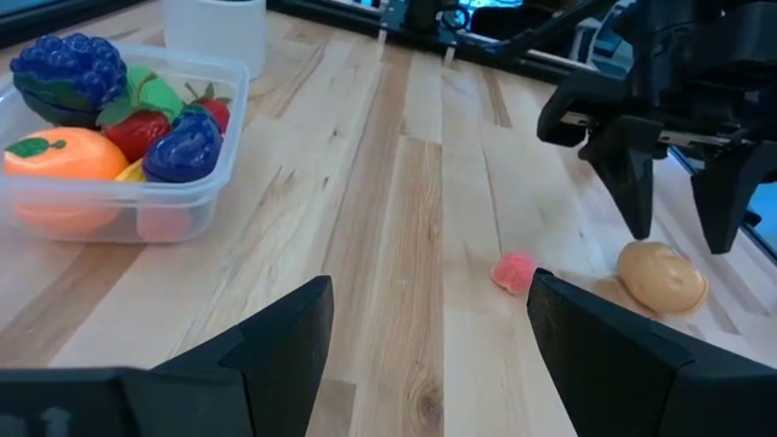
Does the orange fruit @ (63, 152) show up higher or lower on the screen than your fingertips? higher
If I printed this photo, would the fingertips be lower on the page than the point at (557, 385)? no
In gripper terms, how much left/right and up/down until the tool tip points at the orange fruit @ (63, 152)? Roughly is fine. left: 0.17 meters; up: 0.02 meters
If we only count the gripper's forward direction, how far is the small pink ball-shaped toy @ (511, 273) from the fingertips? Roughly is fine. around 0.13 meters
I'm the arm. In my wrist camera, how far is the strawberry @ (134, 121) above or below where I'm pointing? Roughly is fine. up: 0.03 meters
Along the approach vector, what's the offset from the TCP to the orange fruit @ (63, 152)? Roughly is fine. around 0.10 meters
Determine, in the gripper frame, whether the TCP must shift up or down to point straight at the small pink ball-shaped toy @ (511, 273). down
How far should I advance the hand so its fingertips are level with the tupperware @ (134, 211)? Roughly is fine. around 0.09 meters
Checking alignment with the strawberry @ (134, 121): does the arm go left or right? left
